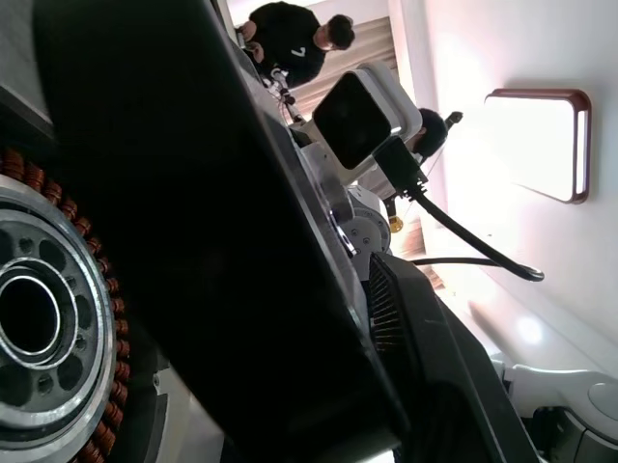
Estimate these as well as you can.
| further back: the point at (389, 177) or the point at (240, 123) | The point at (389, 177). |
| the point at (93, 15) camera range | 61 mm. |
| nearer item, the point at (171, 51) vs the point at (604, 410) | The point at (171, 51). |
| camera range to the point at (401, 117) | 193 mm. |
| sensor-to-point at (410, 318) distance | 67 mm. |
